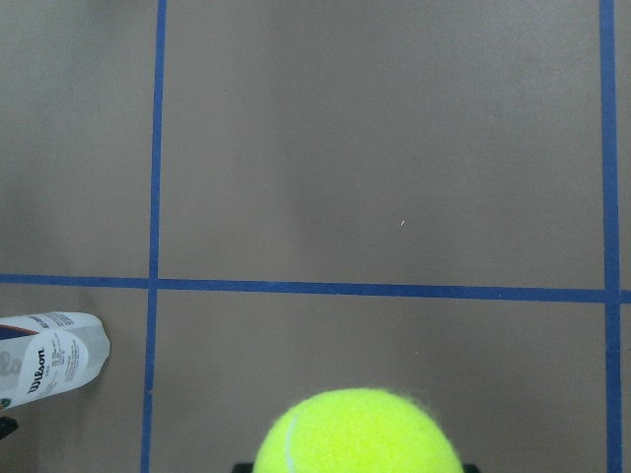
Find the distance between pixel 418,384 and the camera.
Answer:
0.37 m.
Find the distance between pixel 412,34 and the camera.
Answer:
0.39 m.
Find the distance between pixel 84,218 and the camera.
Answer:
0.47 m.
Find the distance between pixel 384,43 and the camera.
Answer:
0.40 m.
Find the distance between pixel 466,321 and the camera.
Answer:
0.37 m.
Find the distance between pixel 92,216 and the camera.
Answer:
0.47 m.
